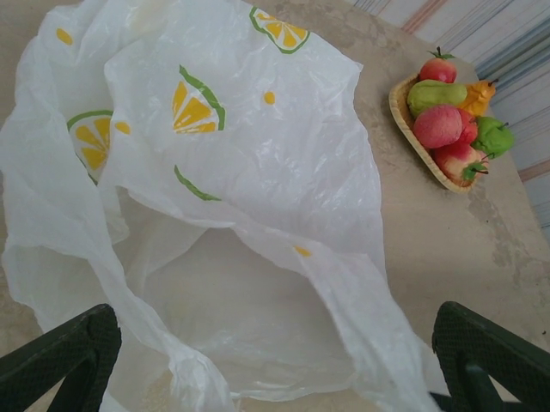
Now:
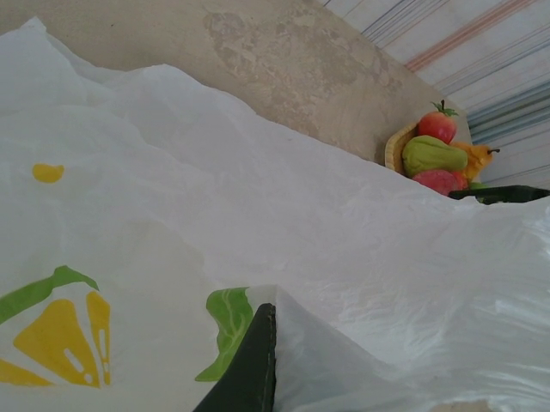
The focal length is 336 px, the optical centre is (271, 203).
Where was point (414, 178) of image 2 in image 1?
[418, 115]
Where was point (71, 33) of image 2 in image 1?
hidden
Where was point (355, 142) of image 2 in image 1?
[360, 94]
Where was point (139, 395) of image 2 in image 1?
[202, 275]
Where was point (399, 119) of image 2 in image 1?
[401, 74]
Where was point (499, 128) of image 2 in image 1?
[510, 73]
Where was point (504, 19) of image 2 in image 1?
out of view
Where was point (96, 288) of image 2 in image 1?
hidden
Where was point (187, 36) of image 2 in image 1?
hidden
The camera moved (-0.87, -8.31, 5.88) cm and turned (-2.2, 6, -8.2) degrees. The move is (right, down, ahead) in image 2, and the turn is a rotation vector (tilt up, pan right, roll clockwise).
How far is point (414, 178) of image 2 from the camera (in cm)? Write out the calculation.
In image 1: (418, 115)
Lens distortion: small
Without the rotation = (418, 115) rotated by (2.2, -6, 8.2) degrees = (390, 124)
Disparity in y = 124 - 178 = -54 px
Pixels from centre = 124 - 203 = -79 px
Depth = (focal length * move down - pixels from centre * move ahead) / disparity = (336 * (-8.31) - (-79) * 5.88) / (-54) = (-2792.16 - (-464.52)) / (-54) = -2327.64 / (-54) = 43.1 cm
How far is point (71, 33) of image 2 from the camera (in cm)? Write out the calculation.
In image 1: hidden, so can't triangulate
Estimated depth ≈ 24.5 cm
